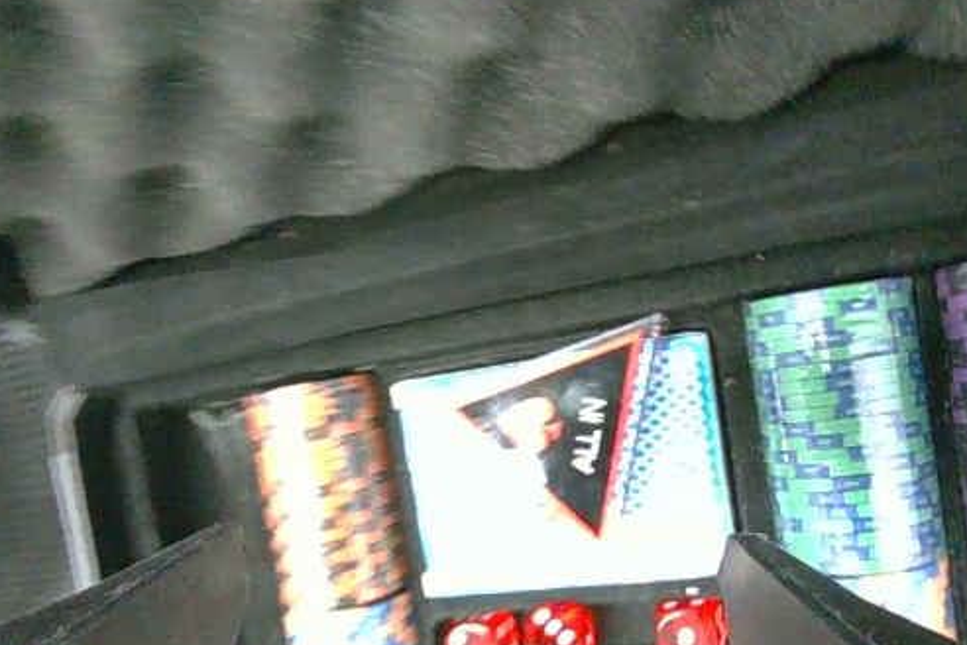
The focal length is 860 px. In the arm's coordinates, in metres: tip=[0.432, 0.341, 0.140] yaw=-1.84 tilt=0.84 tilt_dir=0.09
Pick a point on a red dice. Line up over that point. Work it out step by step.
Red dice: pixel (557, 638)
Spot straight below the gripper: (617, 481)
Gap right in the picture ≈ -0.018 m
Gap up in the picture ≈ -0.048 m
Picture right, in the arm's axes = (cos(yaw), sin(yaw)) = (cos(-1.84), sin(-1.84)) = (-0.266, -0.964)
Picture up, in the arm's axes = (-sin(yaw), cos(yaw)) = (0.964, -0.266)
Move = gap right * picture right + gap up * picture up = -0.018 * (-0.266, -0.964) + (-0.048) * (0.964, -0.266) = (-0.041, 0.030) m
Target = tip + move = (0.432, 0.341) + (-0.041, 0.030) = (0.391, 0.371) m
Distance to move = sqrt((-0.041)^2 + 0.030^2) = 0.051 m
Lined up before moving (within 0.02 m)? 0.051 >= 0.02, so no
